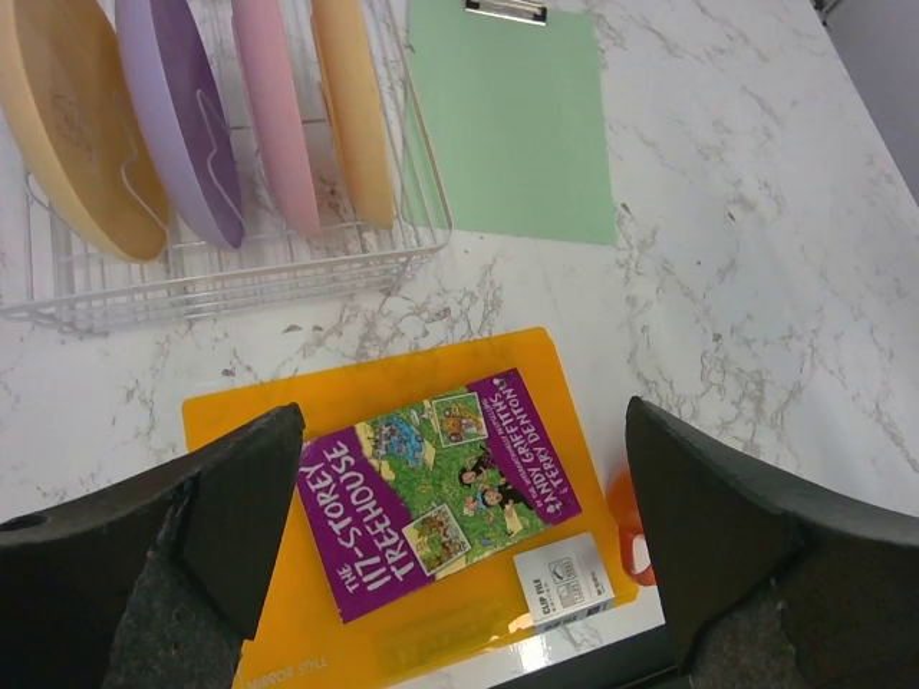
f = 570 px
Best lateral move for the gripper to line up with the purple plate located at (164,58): left.
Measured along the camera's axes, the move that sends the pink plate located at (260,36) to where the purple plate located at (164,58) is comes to 49 millimeters to the left, 18 millimeters down and 12 millimeters back.
